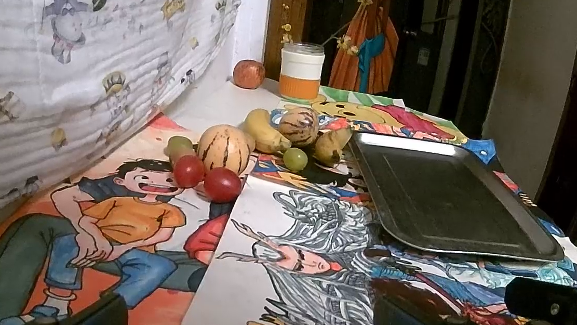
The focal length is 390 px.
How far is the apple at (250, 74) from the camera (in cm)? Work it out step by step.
True size ≈ 6.5 cm
Edge pixels: (232, 72), (265, 76)
Apparent size = sqrt((265 - 232)^2 + (76 - 72)^2) = 33 px
Depth = focal length * true size / apparent size = 390 * 6.5 / 33 = 76.8 cm
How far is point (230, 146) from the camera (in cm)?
35.2
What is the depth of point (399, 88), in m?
1.654
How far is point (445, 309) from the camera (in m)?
0.221
